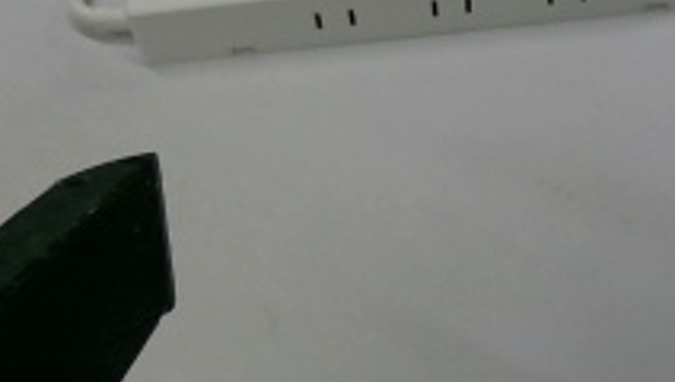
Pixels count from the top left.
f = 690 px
(1) how far is it the surface at (144, 186) to the surface at (456, 294)
Answer in millimetres. No need to be exact.
Solution: 113 mm
(2) What's the length of the vector from the surface at (335, 262) to the surface at (186, 281), in millimetres? No need to be exact.
Solution: 42 mm
(3) Say whether the surface at (491, 4) sits closer to the lens than the surface at (456, 294) does.
Solution: no
(4) Depth of the surface at (186, 281) from the viewer, in millimetres? No need to be exact.
Solution: 203 mm
(5) I want to know how far the surface at (14, 307) is from the camera. Answer in millimetres. No need to be exact.
Solution: 69 mm
(6) So how far away from us is the surface at (335, 262) in this picture, in millimetres? No need to be exact.
Solution: 198 mm
(7) Checking: how far is the surface at (144, 186) from my camera right now, in millimetres? No need to be exact.
Solution: 91 mm
(8) Is the surface at (370, 46) out past 500 mm from the camera?
Solution: no
